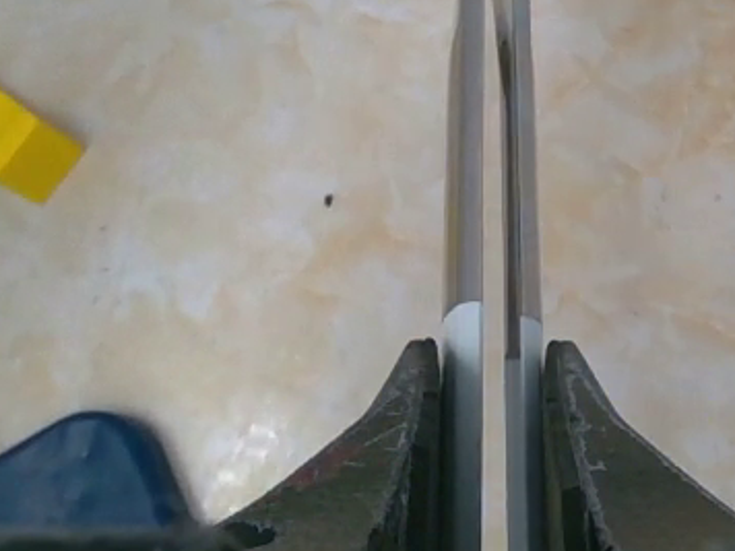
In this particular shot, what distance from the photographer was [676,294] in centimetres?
25.4

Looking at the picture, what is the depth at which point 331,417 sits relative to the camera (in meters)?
0.278

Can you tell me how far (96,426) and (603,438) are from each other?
220 millimetres

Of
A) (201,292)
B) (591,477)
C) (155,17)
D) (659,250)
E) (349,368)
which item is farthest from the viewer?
(155,17)

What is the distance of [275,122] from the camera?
31.3cm

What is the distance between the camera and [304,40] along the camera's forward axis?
12.57 inches

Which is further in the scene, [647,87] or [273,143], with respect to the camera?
[273,143]

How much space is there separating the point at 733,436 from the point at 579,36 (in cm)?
13.8

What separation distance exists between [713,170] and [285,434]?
0.153 m

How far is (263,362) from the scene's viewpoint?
29.0 cm

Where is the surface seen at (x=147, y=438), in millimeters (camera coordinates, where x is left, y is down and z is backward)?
(65, 49, -289)

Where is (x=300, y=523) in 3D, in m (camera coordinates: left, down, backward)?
(0.005, 0.021, -0.081)

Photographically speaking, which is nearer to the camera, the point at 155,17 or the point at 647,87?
the point at 647,87

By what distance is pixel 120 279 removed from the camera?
1.032ft

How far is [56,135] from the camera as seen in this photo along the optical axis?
0.322 meters

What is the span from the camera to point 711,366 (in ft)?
0.803

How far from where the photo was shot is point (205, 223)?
1.018 feet

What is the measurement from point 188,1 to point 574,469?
0.949ft

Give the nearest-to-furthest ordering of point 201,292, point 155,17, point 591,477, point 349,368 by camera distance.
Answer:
point 591,477, point 349,368, point 201,292, point 155,17

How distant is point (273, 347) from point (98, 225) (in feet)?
0.263

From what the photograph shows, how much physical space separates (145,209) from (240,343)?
0.202 ft

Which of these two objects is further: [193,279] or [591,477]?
[193,279]

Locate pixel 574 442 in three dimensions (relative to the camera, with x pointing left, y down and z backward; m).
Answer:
(-0.023, 0.019, -0.099)
